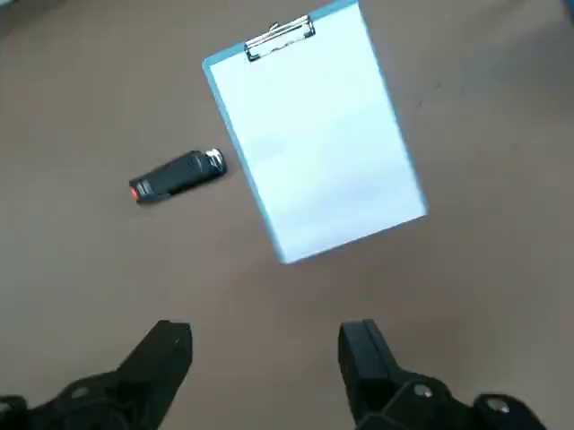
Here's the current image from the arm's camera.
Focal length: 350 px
<question>Find the real distance, not the image one, between point <435, 31> and point <455, 320>.</question>
<answer>about 408 millimetres</answer>
<question>Tell me the distance between point <508, 354> and point <201, 247>.</question>
<answer>about 492 millimetres</answer>
<question>Is point <508, 354> at less than 1200 millimetres from the camera?</question>
<answer>yes</answer>
<question>What is the depth value of point <531, 160>?</question>
<answer>about 473 millimetres</answer>
<question>How far is point <455, 320> from me, looking through this camera?</question>
<answer>about 518 millimetres</answer>
<question>How far from the camera would you say point <435, 31> is?</question>
<answer>about 451 millimetres</answer>
<question>Camera-to-point <201, 247> range?</question>
<answer>about 520 millimetres</answer>
<question>Tell me the distance between point <531, 160> and point <275, 320>.</question>
<answer>about 430 millimetres</answer>
